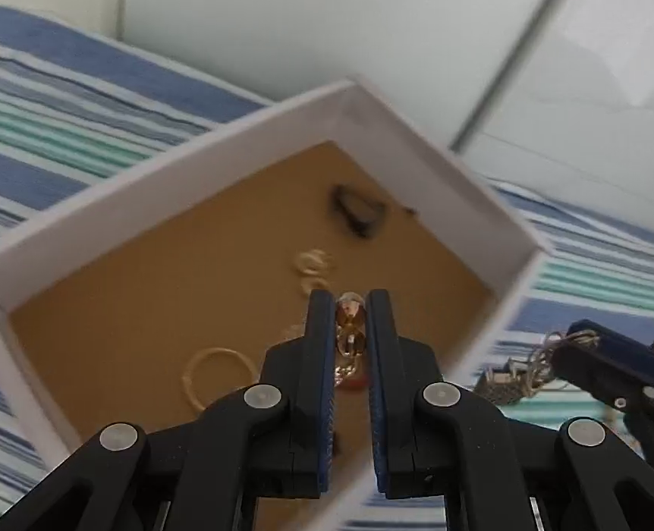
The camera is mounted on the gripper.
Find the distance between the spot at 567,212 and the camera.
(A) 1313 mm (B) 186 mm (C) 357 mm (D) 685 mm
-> D
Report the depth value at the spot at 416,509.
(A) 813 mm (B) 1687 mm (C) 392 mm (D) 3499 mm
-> C
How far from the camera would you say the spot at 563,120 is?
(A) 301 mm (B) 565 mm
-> B
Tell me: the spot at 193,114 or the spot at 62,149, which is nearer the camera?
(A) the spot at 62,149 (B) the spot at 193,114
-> A
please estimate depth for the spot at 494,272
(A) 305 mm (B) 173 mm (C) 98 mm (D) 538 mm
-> D
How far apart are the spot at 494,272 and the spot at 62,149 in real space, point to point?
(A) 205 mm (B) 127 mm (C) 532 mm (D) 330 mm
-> C
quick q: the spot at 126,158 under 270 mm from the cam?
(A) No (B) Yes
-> A
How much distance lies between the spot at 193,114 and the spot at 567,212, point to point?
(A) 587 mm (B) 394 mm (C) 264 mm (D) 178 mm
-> A
